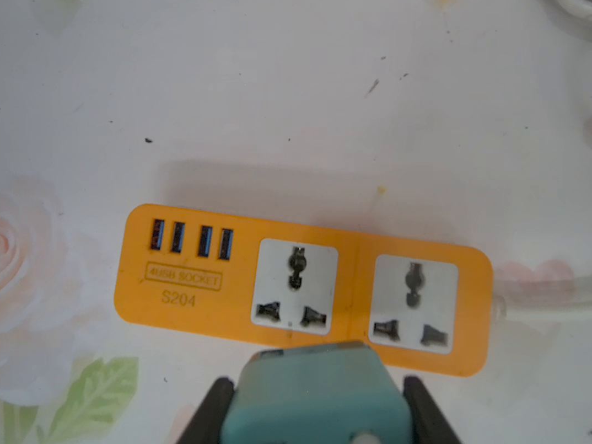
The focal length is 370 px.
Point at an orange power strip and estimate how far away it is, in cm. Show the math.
Location: (278, 284)
Edges: (120, 260), (490, 315)
Apparent size = sqrt((490 - 120)**2 + (315 - 260)**2) = 374 px
True size ~ 15.8 cm
Distance from the camera = focal length * true size / apparent size = 370 * 15.8 / 374 = 15.6 cm
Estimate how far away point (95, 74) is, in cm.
20.7
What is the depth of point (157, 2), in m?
0.209
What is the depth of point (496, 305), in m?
0.174
